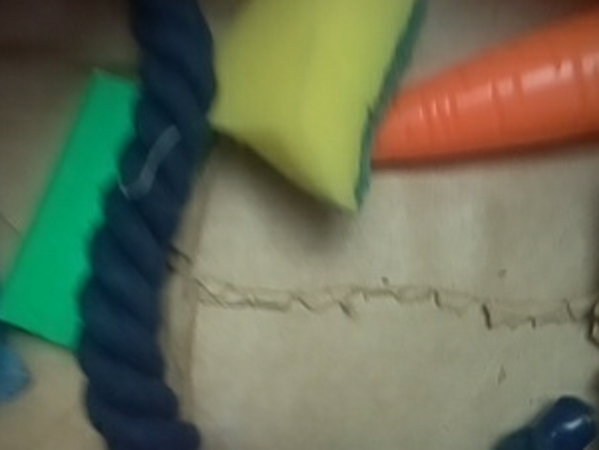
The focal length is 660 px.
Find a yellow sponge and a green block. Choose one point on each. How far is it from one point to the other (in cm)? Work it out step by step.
Yellow sponge: at (313, 52), depth ~ 12.8 cm
Green block: at (52, 265), depth ~ 14.7 cm
Difference in the image plane ~ 6.9 cm
Depth difference = 14.7 - 12.8 = 1.9 cm
Distance = sqrt(difference in the image plane**2 + depth difference**2) = sqrt(6.9**2 + 1.9**2) = 7.2 cm
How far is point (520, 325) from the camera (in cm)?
16.2
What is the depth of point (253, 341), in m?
0.16
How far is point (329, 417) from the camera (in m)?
0.16
